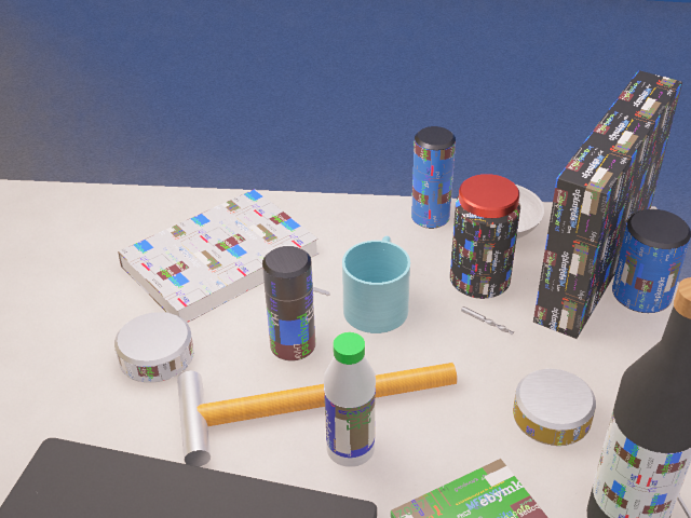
Operator: distance the jar at (485, 235) and the bottle at (350, 403)
A. 29.2 cm
B. 41.8 cm
Robot: A.
Operator: Does the bottle at (350, 403) lie farther from the camera than the jar at (485, 235)?
A. No
B. Yes
Robot: A.
Operator: For this image, determine the depth of pixel (350, 267).
A. 306.4 cm
B. 65.4 cm
C. 109.4 cm
D. 183.1 cm
Robot: C.
Operator: Quick one: pixel (143, 490) or pixel (422, 191), which is farther out from the camera?
A. pixel (422, 191)
B. pixel (143, 490)
Robot: A.
Operator: The can at (650, 260) is how far from the camera?
A. 104.4 cm
B. 603.5 cm
C. 336.3 cm
D. 187.4 cm
Robot: A.
Operator: What is the depth value of pixel (442, 350)?
A. 226.6 cm
B. 1038.1 cm
C. 105.9 cm
D. 485.0 cm
Robot: C.
Operator: Give the 3D distance separating pixel (610, 231) and the can at (650, 260).
A. 3.5 cm
B. 6.8 cm
Robot: B.
Operator: What's the camera depth reading for pixel (131, 360)?
A. 23.9 cm
B. 207.5 cm
C. 100.9 cm
D. 49.1 cm
Robot: C.
